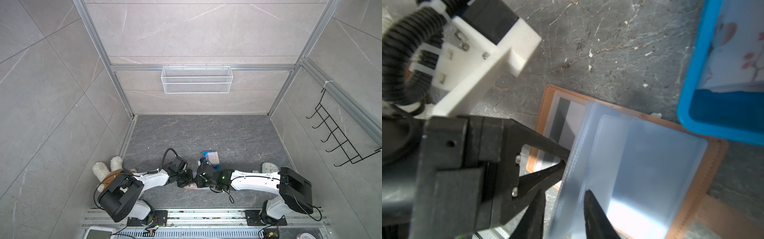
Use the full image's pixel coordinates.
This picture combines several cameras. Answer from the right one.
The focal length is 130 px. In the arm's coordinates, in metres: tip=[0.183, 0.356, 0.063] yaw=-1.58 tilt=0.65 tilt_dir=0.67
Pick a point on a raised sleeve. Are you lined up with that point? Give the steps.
Raised sleeve: pixel (640, 165)
Where the gripper would land if lowered vertically: (566, 196)
Error right in the picture ≈ 0.049 m
Error up in the picture ≈ 0.013 m
Picture right, in the arm's axes = (cos(yaw), sin(yaw)) = (cos(-1.58), sin(-1.58)) = (-0.009, -1.000)
Picture up, in the arm's axes = (-sin(yaw), cos(yaw)) = (1.000, -0.009)
Move = error right × picture right + error up × picture up = 0.049 × (-0.009, -1.000) + 0.013 × (1.000, -0.009) = (0.013, -0.049) m
Target = tip + move = (0.183, 0.356) + (0.013, -0.049) = (0.196, 0.307) m
Distance to move = √(0.013² + (-0.049)²) = 0.051 m
Lined up (within 0.02 m)? 0.051 ≥ 0.02, so no
